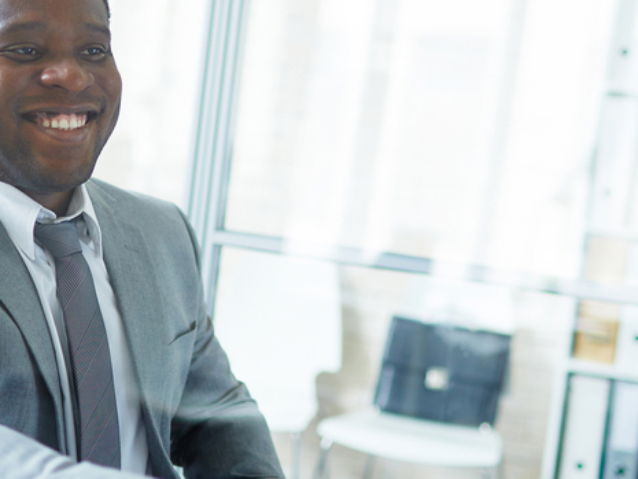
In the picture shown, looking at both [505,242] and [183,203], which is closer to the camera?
[183,203]

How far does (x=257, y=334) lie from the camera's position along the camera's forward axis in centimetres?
229

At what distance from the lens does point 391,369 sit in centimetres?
246

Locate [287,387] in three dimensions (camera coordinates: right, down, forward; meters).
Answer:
(-0.08, 0.38, 2.31)

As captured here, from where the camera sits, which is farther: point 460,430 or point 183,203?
point 460,430

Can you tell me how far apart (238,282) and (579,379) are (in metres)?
0.94

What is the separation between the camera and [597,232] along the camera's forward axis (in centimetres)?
236

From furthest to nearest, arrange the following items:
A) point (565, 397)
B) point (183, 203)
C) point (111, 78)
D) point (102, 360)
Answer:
point (565, 397), point (183, 203), point (111, 78), point (102, 360)

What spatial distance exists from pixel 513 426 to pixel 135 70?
1.44 metres

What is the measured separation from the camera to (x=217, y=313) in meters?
2.12

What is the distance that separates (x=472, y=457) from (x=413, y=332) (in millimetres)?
359

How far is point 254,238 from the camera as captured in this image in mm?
2048

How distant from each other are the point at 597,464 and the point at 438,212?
798 mm

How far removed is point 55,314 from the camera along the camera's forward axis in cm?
104

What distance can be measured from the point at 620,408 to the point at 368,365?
0.65 metres

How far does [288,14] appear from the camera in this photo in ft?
8.20

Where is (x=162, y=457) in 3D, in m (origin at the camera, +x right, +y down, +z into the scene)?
(-0.19, 0.27, 1.11)

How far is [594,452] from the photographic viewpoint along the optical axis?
2.39 metres

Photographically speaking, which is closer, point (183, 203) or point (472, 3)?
point (183, 203)

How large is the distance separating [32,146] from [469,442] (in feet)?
5.59

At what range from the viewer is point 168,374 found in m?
1.16

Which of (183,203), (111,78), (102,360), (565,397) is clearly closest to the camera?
(102,360)

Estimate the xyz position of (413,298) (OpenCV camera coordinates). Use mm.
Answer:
(255, 161, 2475)
